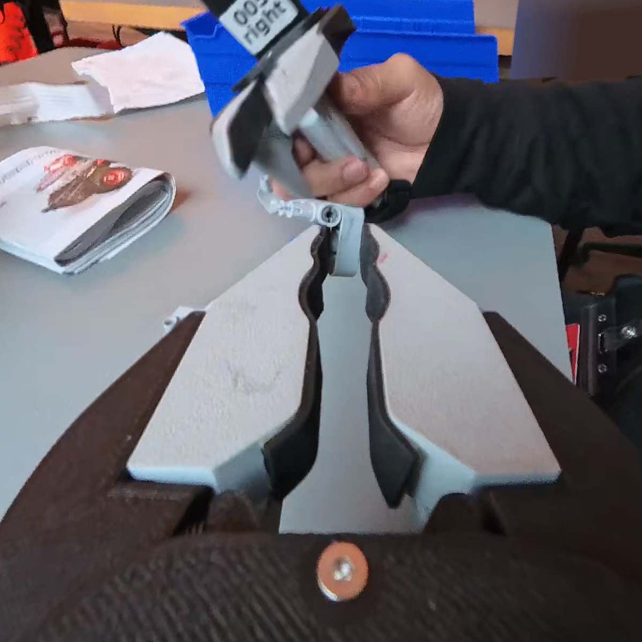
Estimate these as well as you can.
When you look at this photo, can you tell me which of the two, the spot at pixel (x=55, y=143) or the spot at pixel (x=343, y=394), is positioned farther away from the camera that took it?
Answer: spot at pixel (x=55, y=143)
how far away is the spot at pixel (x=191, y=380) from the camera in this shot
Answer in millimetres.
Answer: 82
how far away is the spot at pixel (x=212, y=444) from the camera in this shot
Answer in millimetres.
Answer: 72
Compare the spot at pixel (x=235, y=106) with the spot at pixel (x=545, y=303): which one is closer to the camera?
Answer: spot at pixel (x=235, y=106)
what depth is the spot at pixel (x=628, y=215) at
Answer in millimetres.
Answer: 302
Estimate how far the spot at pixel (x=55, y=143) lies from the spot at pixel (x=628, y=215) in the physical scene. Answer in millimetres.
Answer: 523
